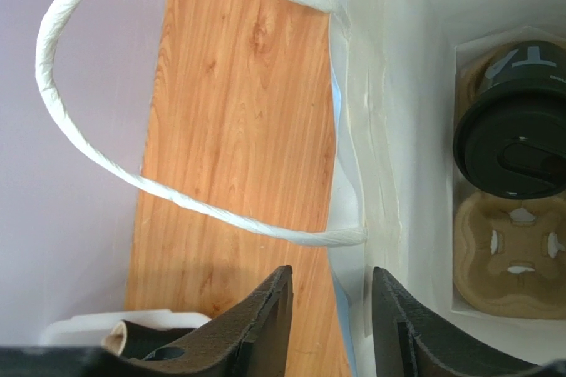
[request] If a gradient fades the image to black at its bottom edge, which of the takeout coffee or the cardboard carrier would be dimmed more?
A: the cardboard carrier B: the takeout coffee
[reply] A
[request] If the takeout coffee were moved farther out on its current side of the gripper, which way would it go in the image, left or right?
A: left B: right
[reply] B
